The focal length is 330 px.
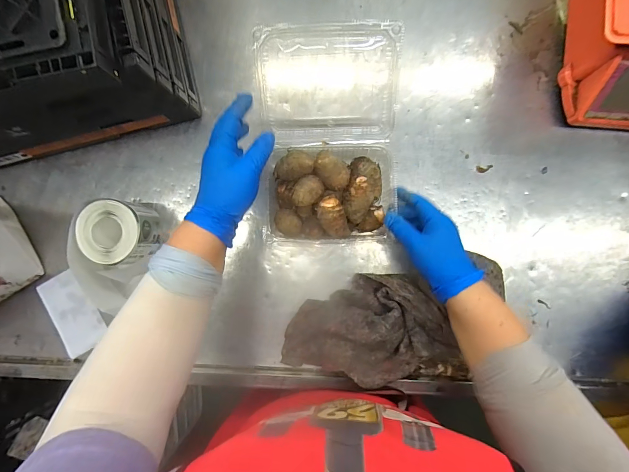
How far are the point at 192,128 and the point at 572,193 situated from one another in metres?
0.561

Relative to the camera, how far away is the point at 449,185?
0.481 meters

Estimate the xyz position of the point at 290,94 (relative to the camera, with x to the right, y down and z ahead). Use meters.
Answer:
(-0.035, -0.210, 0.495)

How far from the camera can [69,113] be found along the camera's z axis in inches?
15.85

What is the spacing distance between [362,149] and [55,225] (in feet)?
1.572

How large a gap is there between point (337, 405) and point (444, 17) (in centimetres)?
54.6

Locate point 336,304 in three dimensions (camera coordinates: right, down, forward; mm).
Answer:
(30, 96, 469)

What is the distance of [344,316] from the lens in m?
0.461

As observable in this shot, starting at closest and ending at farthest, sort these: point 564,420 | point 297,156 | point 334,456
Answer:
point 334,456 < point 564,420 < point 297,156

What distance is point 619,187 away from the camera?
0.469 meters

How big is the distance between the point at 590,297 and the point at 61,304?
2.524ft

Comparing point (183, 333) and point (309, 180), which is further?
point (309, 180)

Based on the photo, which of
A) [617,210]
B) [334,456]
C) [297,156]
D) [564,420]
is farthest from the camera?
[617,210]

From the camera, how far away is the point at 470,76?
484mm

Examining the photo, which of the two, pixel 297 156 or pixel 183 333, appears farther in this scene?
pixel 297 156

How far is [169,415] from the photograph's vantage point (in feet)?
1.010

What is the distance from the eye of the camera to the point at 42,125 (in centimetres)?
42.0

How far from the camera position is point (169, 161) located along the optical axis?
1.655 ft

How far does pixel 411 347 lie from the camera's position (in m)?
0.450

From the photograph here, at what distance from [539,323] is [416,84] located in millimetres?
381

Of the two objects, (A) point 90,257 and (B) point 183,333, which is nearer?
(B) point 183,333

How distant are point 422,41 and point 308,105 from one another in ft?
0.631

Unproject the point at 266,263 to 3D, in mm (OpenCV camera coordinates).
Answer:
(-71, 40, 496)
